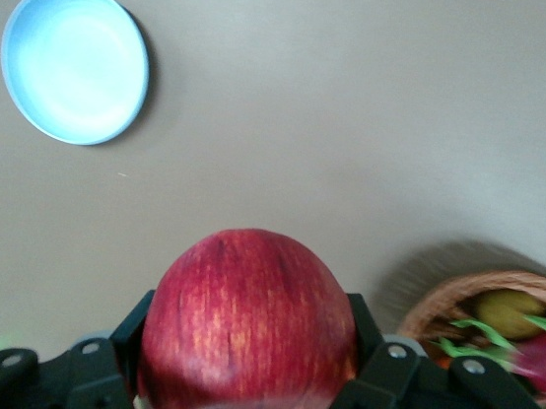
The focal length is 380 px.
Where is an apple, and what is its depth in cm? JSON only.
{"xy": [246, 315], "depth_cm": 10.3}
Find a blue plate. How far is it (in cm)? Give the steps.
Position in the image: (74, 62)
Opposite edges: (1, 64), (149, 64)
Apparent size = 149 - 1 = 148 px
Real size ≈ 19.7 cm
Depth = focal length · real size / apparent size = 380 · 19.7 / 148 = 50.6 cm
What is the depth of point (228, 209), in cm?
52.1
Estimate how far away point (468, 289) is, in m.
0.43
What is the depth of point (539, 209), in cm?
46.6
